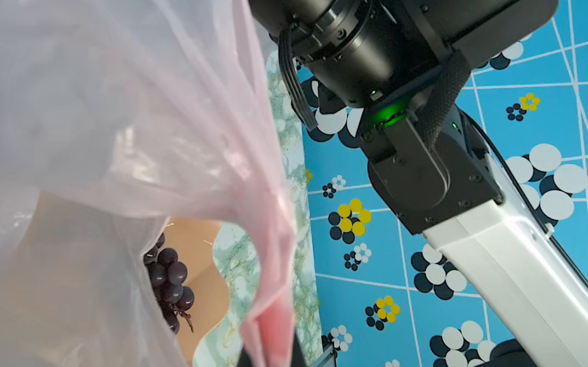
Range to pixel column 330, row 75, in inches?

Its depth is about 8.1 in.

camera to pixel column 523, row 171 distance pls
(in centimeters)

The camera is 71.0 cm from pixel column 523, row 171.

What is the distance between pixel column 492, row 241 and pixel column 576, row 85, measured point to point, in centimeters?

They're about 60.4 cm apart.

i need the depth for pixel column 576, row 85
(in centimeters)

Around 67.4 cm.

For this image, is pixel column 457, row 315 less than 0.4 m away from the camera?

No.

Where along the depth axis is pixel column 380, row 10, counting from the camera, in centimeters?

Approximately 19.3 cm.

